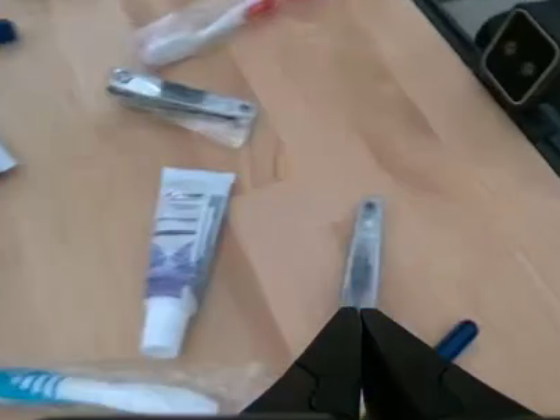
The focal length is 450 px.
**Question:** To tow the white tube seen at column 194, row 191 further from the centre of the photo, which side of it should the rope be tied to, right or left?
**Answer:** left

**Question:** Where would you grab the white tube, its right or left side, to pull it out toward the nearest side edge of the image?
**Answer:** left

